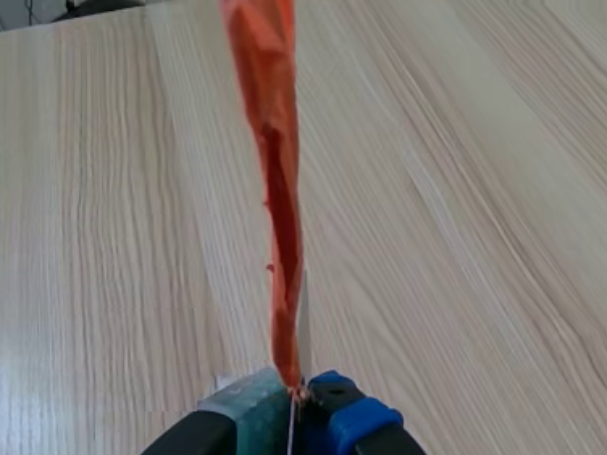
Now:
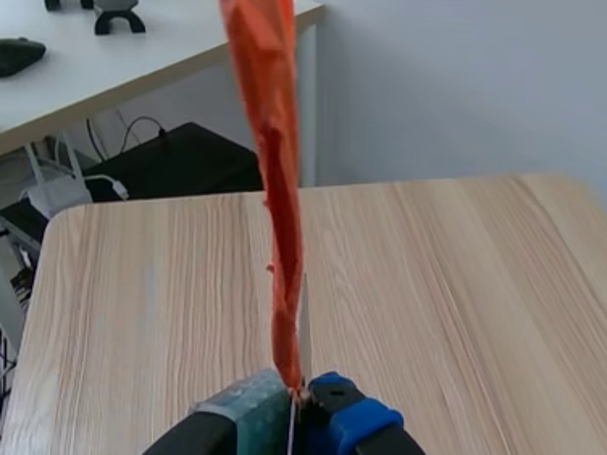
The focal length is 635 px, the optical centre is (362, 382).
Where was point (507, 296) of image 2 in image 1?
[484, 76]
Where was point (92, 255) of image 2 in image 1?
out of view
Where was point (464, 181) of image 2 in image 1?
out of view
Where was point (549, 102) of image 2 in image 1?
out of view
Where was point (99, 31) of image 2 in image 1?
out of view
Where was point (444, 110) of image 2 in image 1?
out of view
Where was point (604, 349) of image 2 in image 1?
out of view
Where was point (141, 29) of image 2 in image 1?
out of view
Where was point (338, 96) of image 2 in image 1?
out of view
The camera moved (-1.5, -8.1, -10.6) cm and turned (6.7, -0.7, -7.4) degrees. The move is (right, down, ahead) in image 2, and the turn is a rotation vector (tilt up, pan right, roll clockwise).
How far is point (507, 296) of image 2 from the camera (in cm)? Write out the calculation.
Match in image 1: (484, 76)
Lens distortion: small
Corrected for the turn = (484, 76) rotated by (-6.7, 0.7, 7.4) degrees = (518, 180)
Shift in y = 180 − 296 = -116 px
Pixels from centre = 180 − 382 = -202 px
Depth = (focal length × move down − pixels from centre × move ahead) ÷ shift = (635 × (-8.1) − (-202) × (-10.6)) ÷ (-116) = (-5143.5 − 2141.2) ÷ (-116) = -7284.7 ÷ (-116) = 62.8 cm
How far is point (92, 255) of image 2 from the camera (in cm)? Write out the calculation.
Match in image 1: out of view, so can't triangulate
Depth ≈ 62.9 cm
